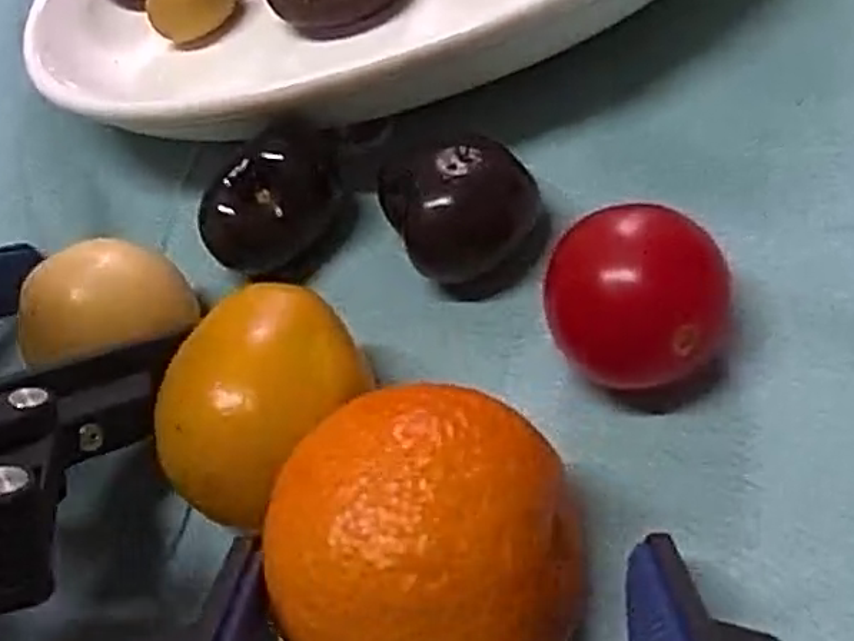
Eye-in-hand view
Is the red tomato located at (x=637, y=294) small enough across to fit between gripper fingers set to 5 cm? Yes
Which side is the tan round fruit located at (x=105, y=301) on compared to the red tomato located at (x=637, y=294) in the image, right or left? left
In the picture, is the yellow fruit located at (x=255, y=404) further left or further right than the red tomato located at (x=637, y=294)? left
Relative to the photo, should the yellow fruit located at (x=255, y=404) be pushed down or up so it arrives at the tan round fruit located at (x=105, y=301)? up
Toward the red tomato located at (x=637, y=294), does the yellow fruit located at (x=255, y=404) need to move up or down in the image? up
